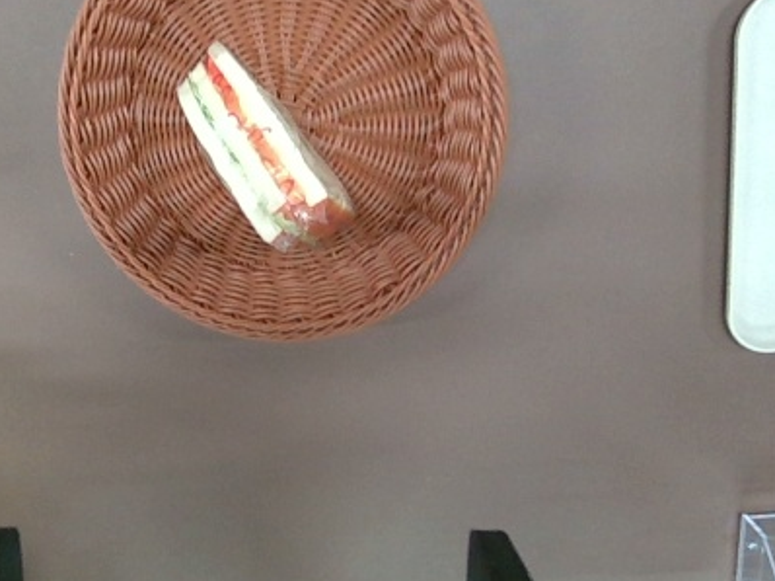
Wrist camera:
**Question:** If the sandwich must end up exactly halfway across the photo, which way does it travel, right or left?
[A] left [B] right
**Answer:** B

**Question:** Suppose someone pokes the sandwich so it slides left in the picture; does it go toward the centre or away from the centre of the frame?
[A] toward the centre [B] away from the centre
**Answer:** B

